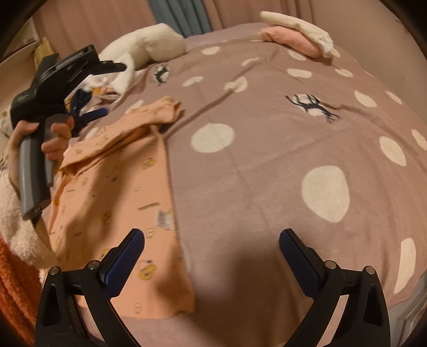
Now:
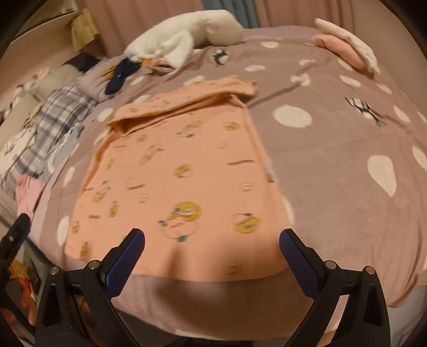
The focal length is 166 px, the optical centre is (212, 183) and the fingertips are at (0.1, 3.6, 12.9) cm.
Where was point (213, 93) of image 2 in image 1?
[136, 126]
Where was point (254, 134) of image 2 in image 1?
[164, 172]
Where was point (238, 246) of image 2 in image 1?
[140, 290]
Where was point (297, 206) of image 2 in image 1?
[194, 253]
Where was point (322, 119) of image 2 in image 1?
[247, 132]
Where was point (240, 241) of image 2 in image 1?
[141, 286]
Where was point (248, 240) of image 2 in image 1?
[146, 285]
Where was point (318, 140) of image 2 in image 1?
[235, 164]
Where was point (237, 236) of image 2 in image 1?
[139, 282]
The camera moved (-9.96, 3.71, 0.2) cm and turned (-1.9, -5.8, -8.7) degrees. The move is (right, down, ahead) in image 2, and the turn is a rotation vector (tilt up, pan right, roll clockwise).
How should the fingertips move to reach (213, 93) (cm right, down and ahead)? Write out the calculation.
Same point in image 1: (136, 126)
Lens distortion: too large to triangulate
Depth by eye ≈ 27.7 cm
Right of the camera ≈ 0.1 cm
Down from the camera ≈ -16.8 cm
From the fingertips = (right, down, depth) - fingertips = (0.1, -16.8, 27.7) - (0.1, 3.6, 12.9) = (0.0, -20.4, 14.8) cm
Between the fingers? no
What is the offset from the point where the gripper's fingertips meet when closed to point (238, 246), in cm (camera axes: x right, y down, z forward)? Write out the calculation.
Same point in image 1: (140, 290)
Lens distortion: too large to triangulate
Depth by eye ≈ 14.3 cm
Right of the camera ≈ 2.4 cm
Down from the camera ≈ 5.8 cm
From the fingertips = (right, down, depth) - fingertips = (2.4, 5.8, 14.3) - (0.1, 3.6, 12.9) = (2.3, 2.2, 1.4) cm
Between the fingers? no
